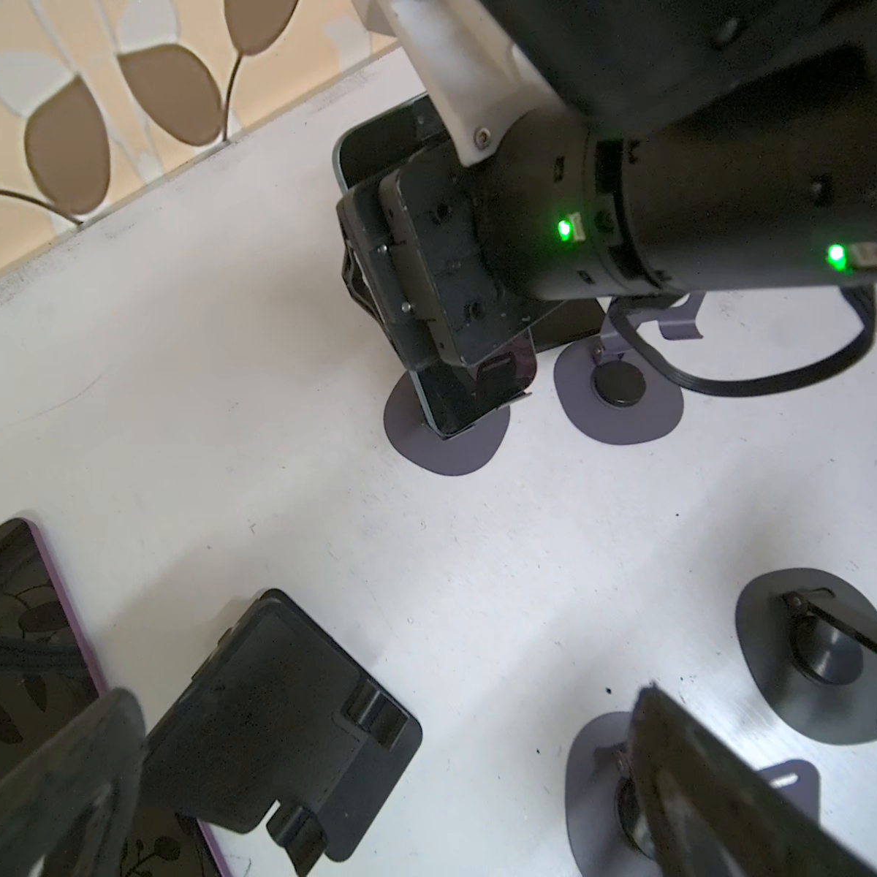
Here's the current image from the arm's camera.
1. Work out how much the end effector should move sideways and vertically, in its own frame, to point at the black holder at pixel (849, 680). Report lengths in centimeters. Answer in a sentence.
In the end effector's frame, pointing the fingers straight at the black holder at pixel (849, 680) calls for a shift of 24.1 centimeters to the right and 13.3 centimeters down.
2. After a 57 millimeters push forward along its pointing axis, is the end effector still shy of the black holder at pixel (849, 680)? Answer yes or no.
yes
